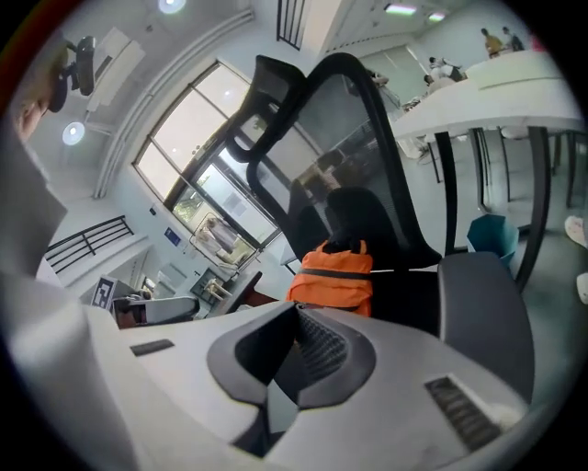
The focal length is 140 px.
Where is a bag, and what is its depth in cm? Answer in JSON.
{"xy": [329, 280], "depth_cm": 30.4}
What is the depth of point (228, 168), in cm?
277.3
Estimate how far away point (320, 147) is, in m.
0.31
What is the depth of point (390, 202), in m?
0.27
